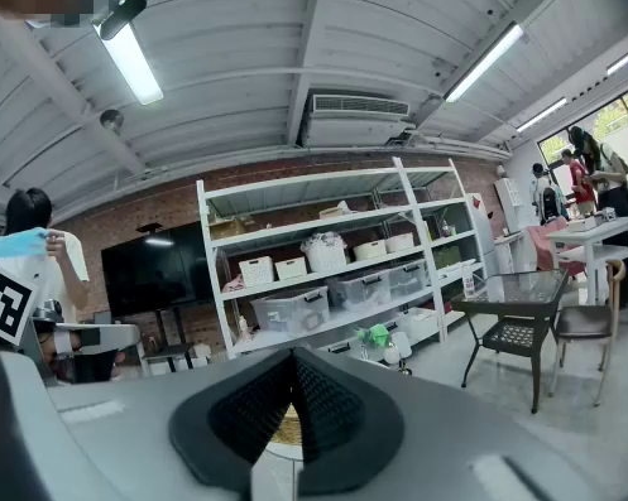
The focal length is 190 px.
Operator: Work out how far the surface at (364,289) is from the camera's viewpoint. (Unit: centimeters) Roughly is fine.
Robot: 155 centimeters
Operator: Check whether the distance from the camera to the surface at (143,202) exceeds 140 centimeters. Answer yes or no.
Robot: yes
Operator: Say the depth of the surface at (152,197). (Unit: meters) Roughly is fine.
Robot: 1.85 meters
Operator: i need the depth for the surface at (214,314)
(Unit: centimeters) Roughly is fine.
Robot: 179 centimeters
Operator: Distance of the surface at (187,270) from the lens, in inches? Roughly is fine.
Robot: 55 inches
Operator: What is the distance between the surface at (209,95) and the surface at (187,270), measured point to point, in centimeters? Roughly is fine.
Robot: 168 centimeters
